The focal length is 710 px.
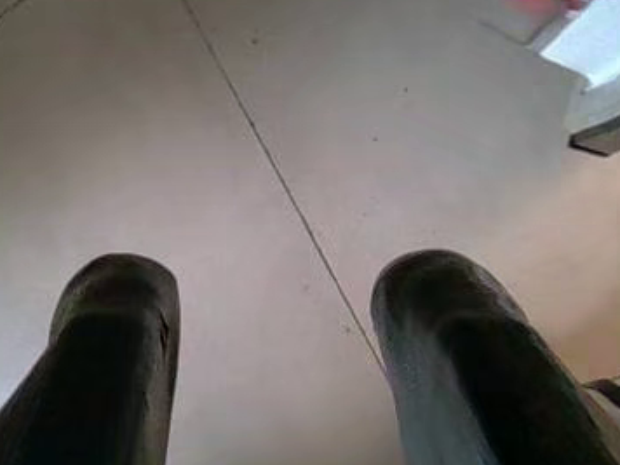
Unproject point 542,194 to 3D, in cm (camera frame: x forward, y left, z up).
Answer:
(62.8, -19.5, 3.2)

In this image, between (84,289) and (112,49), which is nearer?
(84,289)

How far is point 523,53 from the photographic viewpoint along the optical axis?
627mm

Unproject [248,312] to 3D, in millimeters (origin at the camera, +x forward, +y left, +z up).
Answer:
(653, 58, -74)

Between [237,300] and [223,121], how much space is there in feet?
0.543

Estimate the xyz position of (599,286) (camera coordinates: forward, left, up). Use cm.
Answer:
(62.4, -24.2, -4.6)

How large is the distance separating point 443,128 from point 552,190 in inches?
4.16

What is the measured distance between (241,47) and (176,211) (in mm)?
161

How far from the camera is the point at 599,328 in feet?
2.049

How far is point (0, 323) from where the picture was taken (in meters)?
0.671

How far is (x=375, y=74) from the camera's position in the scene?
640mm

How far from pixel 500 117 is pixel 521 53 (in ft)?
0.184

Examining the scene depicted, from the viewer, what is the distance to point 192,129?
65.3 centimetres

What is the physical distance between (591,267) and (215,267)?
0.325m

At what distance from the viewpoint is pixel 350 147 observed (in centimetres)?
64.4

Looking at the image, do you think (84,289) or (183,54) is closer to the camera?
(84,289)

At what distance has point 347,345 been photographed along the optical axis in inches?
25.44

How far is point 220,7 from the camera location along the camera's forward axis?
25.48 inches

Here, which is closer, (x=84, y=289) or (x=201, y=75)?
(x=84, y=289)

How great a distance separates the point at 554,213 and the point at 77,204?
16.88 inches

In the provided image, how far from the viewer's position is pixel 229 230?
653 mm
